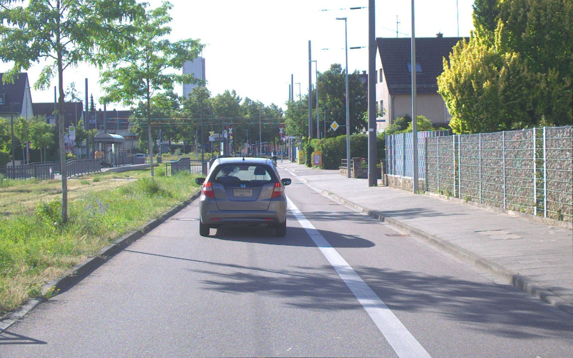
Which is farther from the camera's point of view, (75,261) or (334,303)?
(75,261)

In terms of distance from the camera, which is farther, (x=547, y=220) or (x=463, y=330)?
(x=547, y=220)

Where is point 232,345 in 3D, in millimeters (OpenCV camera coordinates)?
(-442, 1433, 8654)

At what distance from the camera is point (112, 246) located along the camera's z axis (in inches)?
641

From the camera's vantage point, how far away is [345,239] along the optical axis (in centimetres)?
1929

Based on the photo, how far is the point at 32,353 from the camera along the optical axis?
8262mm

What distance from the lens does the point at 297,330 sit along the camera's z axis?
941 cm

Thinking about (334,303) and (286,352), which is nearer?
(286,352)

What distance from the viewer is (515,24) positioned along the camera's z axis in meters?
30.6

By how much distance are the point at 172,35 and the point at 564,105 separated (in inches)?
480

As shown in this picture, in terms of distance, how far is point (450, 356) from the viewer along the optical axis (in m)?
8.23

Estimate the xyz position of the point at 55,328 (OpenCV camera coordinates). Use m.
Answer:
(-2.12, 1.41, 9.47)

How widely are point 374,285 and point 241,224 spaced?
20.2 feet

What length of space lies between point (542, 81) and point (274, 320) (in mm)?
22308

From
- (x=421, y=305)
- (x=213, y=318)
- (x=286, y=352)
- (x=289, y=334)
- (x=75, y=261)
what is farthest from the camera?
(x=75, y=261)

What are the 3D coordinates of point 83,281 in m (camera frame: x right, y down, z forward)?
(-2.46, 1.29, 12.49)

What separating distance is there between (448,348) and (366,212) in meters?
19.3

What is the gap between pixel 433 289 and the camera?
12290 millimetres

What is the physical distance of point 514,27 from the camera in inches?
1200

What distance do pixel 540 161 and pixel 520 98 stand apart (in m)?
10.4

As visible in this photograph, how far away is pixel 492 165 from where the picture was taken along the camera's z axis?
1008 inches

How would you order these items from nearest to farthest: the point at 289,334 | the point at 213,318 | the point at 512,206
1. the point at 289,334
2. the point at 213,318
3. the point at 512,206

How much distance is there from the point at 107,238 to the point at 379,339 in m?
8.90
